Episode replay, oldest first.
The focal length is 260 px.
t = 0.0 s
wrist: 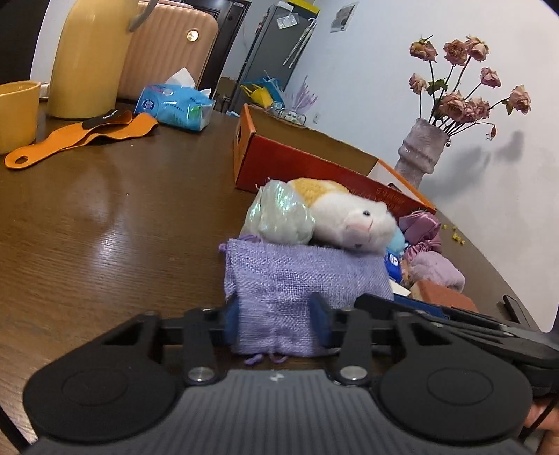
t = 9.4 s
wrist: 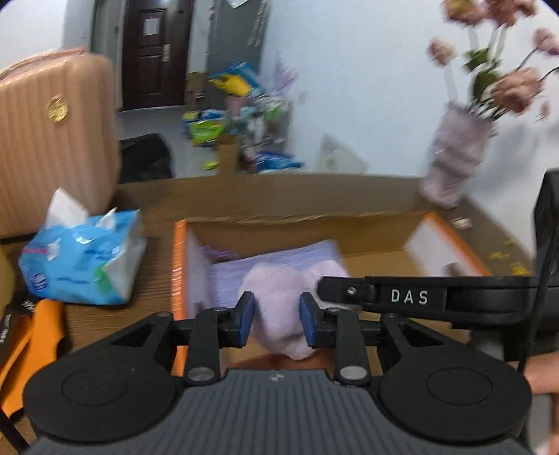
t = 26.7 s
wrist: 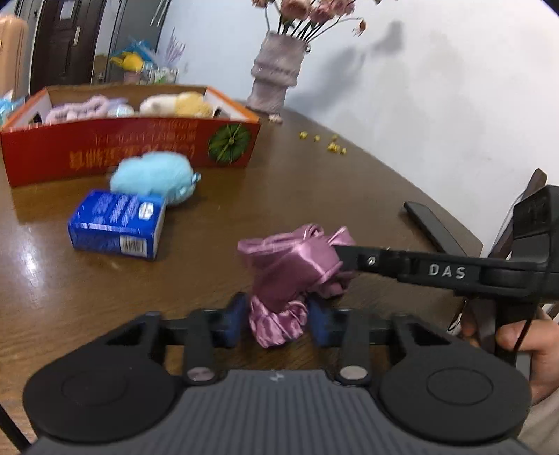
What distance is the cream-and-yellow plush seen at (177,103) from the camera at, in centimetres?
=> 37.8 centimeters
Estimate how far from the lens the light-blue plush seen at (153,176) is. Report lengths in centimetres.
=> 21.2 centimeters
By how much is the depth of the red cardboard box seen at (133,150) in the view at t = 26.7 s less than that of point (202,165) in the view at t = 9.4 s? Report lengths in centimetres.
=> 189.2 centimeters
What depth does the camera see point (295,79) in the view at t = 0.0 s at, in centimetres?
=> 253.3 centimeters
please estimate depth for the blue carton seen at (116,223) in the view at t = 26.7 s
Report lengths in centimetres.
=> 16.3 centimeters
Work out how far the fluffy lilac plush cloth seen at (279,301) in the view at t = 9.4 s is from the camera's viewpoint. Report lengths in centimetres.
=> 14.7 centimeters
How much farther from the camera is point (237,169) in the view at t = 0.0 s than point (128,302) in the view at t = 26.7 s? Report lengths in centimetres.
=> 16.8 centimeters
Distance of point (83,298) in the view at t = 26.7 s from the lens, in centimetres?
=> 13.5 centimeters
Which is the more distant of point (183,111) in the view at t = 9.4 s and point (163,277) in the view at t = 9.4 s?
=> Point (183,111) in the view at t = 9.4 s
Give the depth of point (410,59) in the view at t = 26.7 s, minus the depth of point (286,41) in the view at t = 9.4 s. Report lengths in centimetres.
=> -119.1 centimeters
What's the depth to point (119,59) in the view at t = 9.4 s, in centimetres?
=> 285.4 centimeters
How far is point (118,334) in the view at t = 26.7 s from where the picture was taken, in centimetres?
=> 7.1 centimeters
